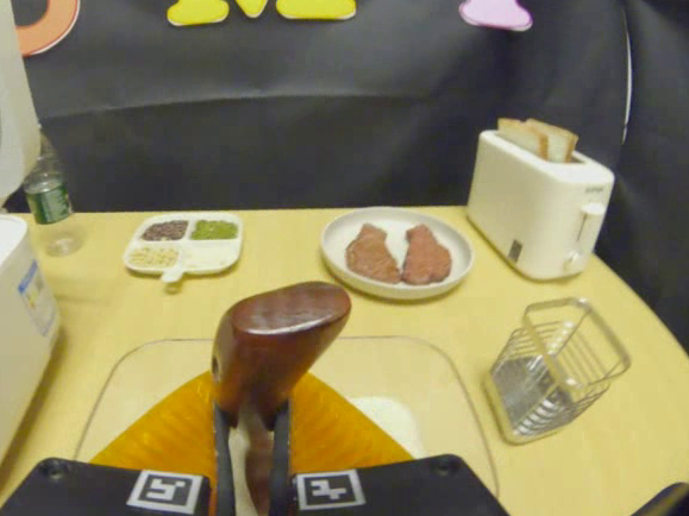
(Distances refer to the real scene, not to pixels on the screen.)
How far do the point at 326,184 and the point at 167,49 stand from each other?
1.418 feet

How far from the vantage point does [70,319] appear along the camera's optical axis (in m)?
0.346

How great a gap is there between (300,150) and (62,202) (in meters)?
0.446

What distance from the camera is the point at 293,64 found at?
0.613 m

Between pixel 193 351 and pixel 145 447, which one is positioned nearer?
pixel 145 447

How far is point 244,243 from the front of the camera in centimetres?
53.4

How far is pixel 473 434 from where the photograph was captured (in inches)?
11.16

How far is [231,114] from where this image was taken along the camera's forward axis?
2.096ft

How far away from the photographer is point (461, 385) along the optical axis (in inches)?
13.14

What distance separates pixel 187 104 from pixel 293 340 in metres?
0.681

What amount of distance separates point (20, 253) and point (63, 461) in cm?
24.7

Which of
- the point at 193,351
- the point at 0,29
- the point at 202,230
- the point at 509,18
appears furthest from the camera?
the point at 509,18

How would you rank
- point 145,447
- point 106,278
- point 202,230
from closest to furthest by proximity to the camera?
1. point 145,447
2. point 106,278
3. point 202,230

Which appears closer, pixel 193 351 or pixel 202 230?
pixel 193 351

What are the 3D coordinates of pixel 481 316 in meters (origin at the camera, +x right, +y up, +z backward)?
(0.163, -0.079, -0.425)

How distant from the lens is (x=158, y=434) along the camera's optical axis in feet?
0.290

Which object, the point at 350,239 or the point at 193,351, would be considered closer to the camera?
the point at 193,351

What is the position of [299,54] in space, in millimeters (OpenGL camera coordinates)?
(-62, 417, -604)

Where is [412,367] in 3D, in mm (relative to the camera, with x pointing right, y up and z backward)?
(70, -119, -354)

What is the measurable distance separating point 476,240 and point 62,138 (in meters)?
0.790

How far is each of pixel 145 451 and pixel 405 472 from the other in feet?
0.213

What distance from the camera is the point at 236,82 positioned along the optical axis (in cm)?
60.8

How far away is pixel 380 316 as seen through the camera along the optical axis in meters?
0.420
